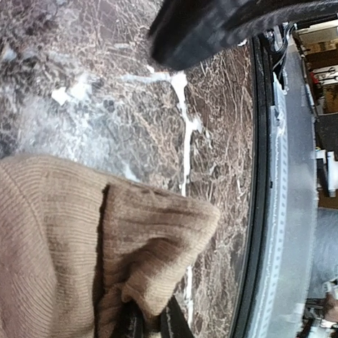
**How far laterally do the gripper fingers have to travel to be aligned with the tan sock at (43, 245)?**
Left: 1.2 inches.

